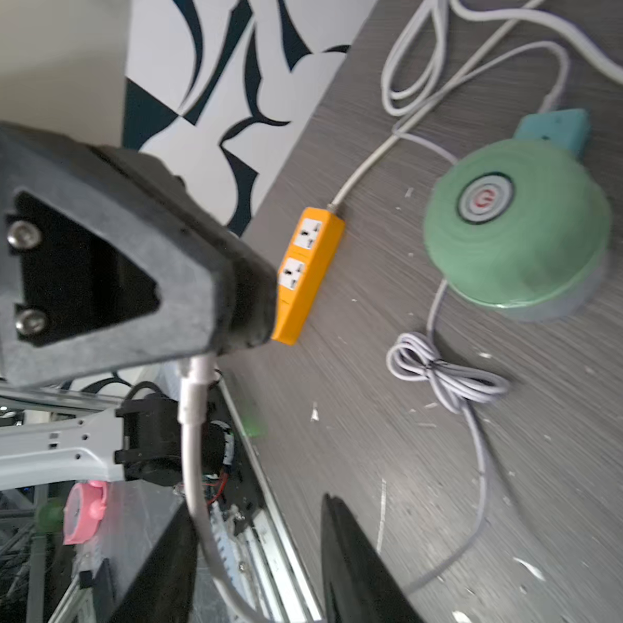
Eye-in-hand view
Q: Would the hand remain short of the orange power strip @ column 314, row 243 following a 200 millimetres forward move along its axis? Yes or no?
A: Yes.
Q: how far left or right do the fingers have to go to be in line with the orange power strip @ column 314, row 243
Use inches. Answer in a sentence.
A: The sideways correction needed to align the end effector with the orange power strip @ column 314, row 243 is 2.1 inches right.
